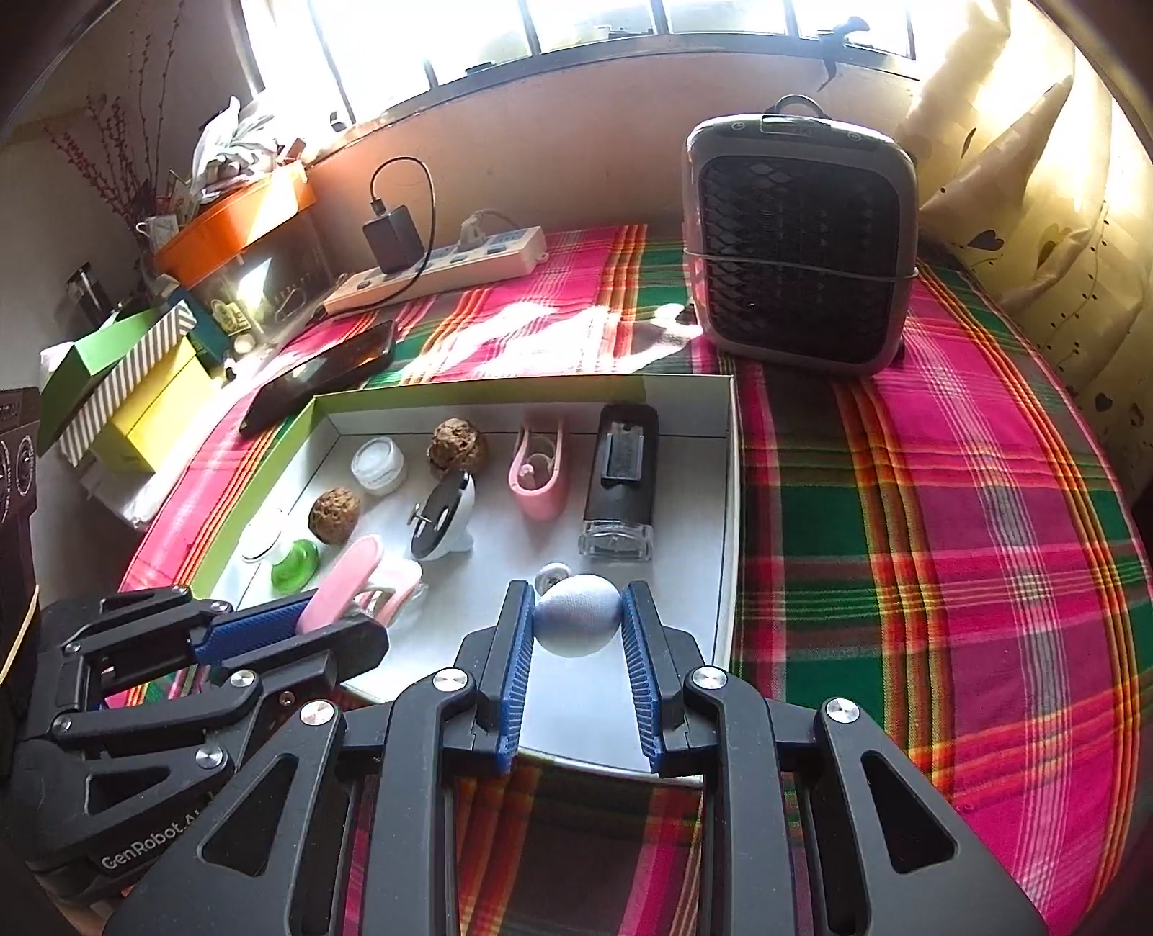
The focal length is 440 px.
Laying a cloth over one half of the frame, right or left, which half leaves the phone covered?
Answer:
Left.
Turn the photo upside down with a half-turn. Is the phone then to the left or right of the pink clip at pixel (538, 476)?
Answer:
Right.
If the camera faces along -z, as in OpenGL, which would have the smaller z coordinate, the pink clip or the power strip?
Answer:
The power strip.
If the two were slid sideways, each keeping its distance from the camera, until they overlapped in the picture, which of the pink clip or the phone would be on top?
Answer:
The pink clip.
